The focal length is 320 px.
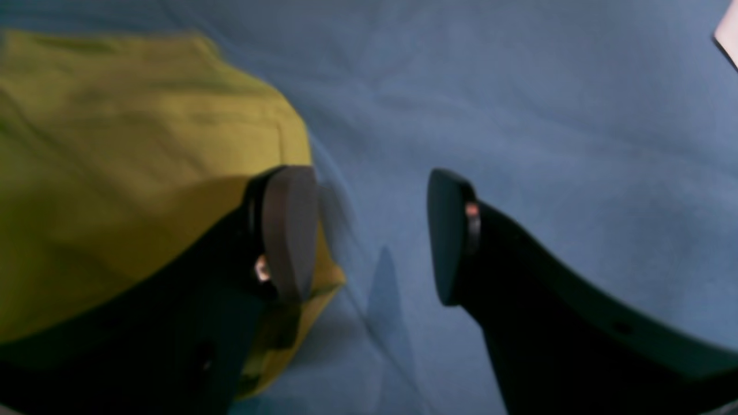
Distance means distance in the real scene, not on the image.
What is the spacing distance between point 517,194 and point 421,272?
0.206ft

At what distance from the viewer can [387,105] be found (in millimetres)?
169

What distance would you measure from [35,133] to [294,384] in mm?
181

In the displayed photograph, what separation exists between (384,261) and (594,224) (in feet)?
0.345

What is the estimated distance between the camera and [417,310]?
0.523 feet

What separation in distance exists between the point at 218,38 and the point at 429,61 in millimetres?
122

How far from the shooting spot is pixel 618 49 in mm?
161

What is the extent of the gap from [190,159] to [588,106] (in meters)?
0.207

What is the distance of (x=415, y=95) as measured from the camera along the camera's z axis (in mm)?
169

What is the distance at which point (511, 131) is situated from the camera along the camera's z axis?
0.533 feet

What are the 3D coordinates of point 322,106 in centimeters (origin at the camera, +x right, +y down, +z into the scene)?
(-2.6, -5.5, 17.3)

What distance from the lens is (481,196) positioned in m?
0.161

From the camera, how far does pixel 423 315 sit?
0.159 metres

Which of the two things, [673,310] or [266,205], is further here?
[673,310]

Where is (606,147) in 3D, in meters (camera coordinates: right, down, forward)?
(0.119, -0.030, 0.157)

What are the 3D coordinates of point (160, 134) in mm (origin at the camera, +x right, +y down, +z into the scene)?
(-108, -38, 163)

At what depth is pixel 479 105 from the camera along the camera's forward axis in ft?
0.541

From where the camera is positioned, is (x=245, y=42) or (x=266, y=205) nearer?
(x=266, y=205)

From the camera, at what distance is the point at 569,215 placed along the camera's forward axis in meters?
0.156

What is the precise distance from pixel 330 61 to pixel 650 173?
0.173m

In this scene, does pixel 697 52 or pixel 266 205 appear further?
pixel 697 52
